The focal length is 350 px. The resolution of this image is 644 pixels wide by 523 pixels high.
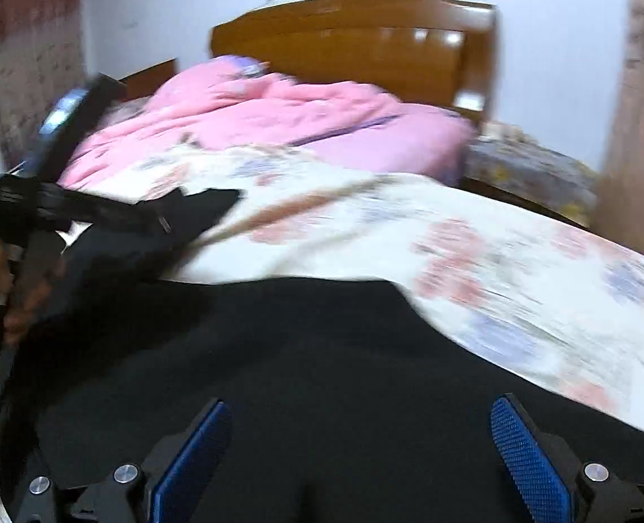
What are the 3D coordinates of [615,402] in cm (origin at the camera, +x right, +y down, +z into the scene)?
(20.0, 9.1, 16.0)

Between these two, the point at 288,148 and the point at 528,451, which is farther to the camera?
the point at 288,148

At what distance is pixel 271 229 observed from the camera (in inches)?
14.61

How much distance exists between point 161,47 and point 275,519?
3.344 meters

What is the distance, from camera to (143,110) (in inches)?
62.50

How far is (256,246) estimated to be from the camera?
348 millimetres

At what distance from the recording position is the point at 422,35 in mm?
1317

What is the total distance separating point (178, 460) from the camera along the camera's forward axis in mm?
73

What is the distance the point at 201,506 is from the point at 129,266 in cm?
24.8

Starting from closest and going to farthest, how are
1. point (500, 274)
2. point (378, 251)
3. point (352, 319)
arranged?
point (352, 319) < point (500, 274) < point (378, 251)

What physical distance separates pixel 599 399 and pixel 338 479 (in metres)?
0.184

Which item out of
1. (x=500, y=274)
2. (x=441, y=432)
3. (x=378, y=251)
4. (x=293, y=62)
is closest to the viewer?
(x=441, y=432)

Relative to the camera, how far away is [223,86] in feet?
4.522

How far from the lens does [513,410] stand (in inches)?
3.39

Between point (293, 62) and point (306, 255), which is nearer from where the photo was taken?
point (306, 255)

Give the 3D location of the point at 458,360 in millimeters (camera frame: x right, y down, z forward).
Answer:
(79, 57, 184)

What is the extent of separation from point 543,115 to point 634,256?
1394 mm

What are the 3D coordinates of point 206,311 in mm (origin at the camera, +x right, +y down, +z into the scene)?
(-89, 36, 254)

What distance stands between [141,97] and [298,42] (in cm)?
205.0

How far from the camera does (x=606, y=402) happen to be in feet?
0.532

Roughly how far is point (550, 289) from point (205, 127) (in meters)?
1.058

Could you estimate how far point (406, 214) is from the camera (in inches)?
14.52

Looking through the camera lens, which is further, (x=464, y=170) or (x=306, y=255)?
(x=464, y=170)
